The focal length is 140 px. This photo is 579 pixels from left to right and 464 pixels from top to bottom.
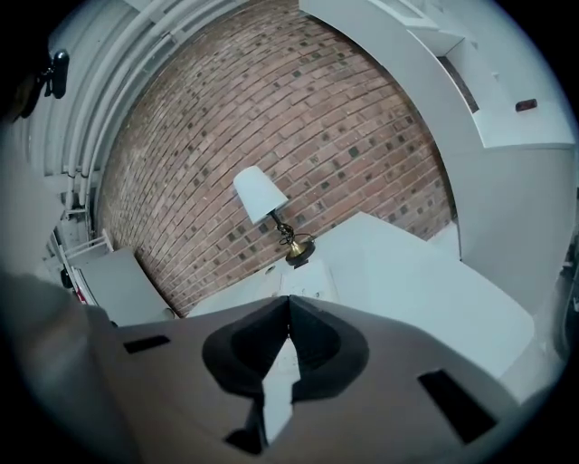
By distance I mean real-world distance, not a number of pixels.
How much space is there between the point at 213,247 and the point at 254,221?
1.321 ft

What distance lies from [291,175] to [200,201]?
0.488 m

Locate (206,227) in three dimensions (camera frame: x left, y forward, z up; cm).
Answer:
(45.0, 66.7, 1.4)

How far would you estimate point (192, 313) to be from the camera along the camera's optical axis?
70.0cm

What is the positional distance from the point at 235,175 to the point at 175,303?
3.982 feet

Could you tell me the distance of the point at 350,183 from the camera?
1.769ft

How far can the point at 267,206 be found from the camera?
1.401 feet

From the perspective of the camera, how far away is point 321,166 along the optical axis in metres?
0.534

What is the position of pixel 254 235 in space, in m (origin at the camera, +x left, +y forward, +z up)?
(0.174, 0.649, -0.022)

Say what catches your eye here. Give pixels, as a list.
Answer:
- telephone (306, 285)

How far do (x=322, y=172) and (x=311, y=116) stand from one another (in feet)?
0.826

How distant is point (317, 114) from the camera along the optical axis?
0.471 metres

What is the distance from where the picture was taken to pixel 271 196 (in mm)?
430

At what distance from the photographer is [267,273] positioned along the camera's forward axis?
0.595 metres

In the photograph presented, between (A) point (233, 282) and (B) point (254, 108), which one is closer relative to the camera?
(B) point (254, 108)

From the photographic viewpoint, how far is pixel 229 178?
58.5 centimetres

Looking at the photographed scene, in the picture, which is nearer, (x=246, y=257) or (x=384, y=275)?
(x=384, y=275)

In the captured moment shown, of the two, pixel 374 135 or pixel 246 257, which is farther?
pixel 246 257
